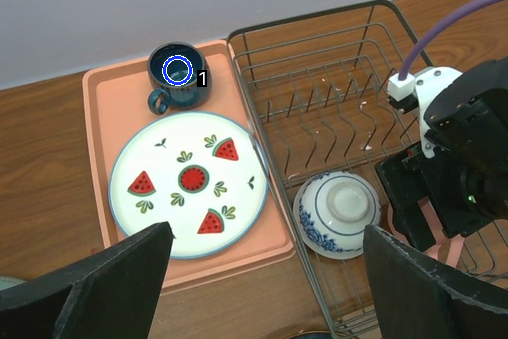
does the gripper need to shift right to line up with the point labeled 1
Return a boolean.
False
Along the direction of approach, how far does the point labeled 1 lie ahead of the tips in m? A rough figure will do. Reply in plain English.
Roughly 0.37m.
